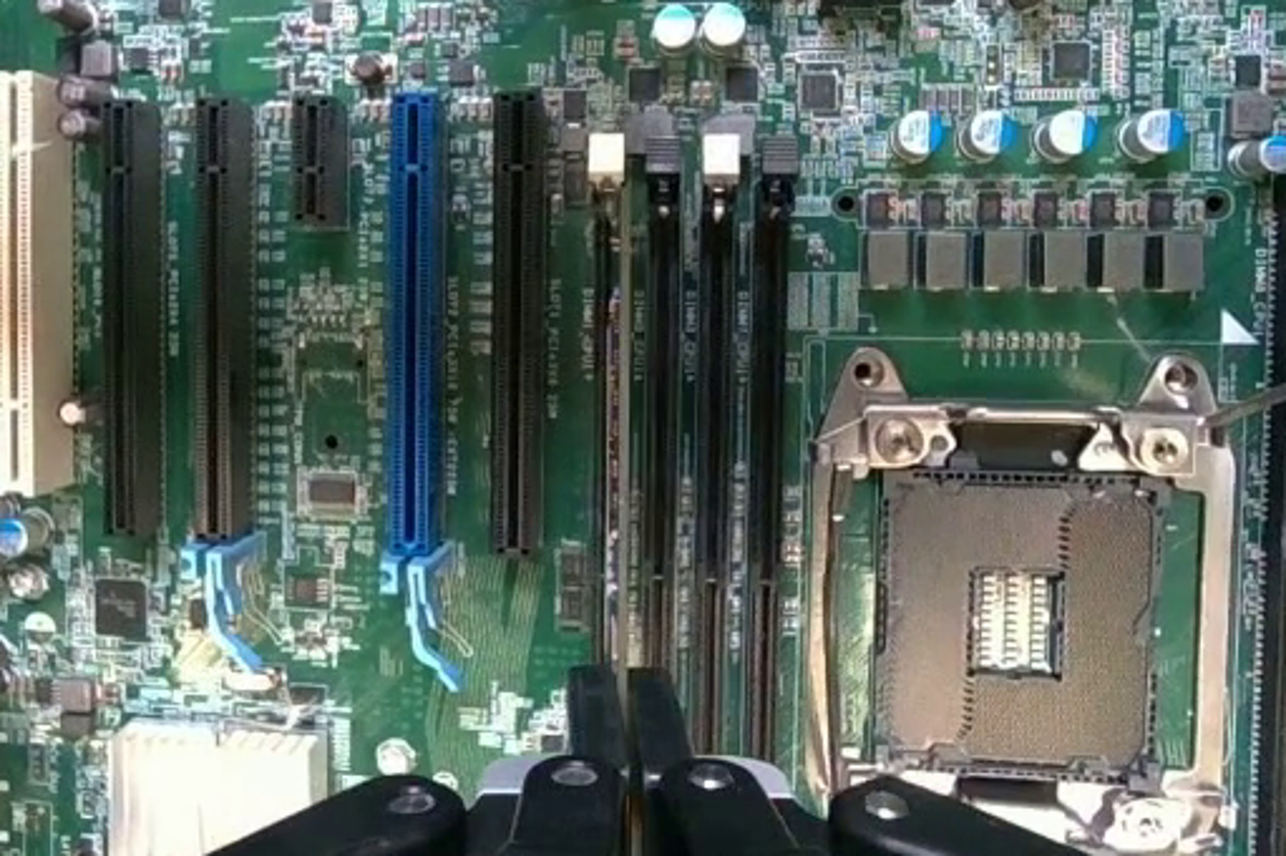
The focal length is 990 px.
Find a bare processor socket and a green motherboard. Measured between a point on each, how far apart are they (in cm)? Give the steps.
Bare processor socket: at (1007, 613), depth ≈ 18.8 cm
Green motherboard: at (330, 376), depth ≈ 20.6 cm
Gap across the image ≈ 14.0 cm
Depth gap = 20.6 - 18.8 = 1.8 cm
Straight-line distance = √(gap across the image² + depth gap²) = √(14.0² + 1.8²) = 14.1 cm
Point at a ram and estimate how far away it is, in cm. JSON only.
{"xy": [610, 441], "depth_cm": 19.5}
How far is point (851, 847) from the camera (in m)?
0.089
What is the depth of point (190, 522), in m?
0.210
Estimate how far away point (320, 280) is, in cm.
20.6
